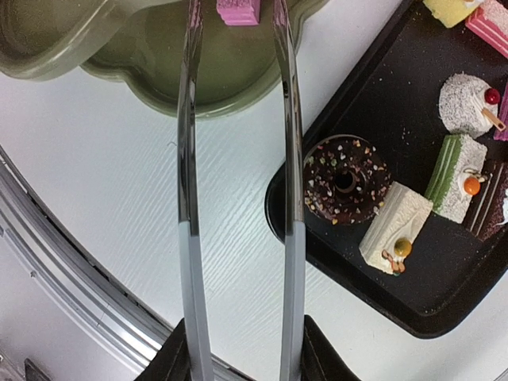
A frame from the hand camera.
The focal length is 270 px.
Operator: Sliding the black tray at (385,103) straight sideways out of the frame, which way is the longer trip, right or left?
Robot: left
Operator: Where, left or right, would the black tray at (385,103) be in a left-right mirrored copy of the picture?
Robot: left
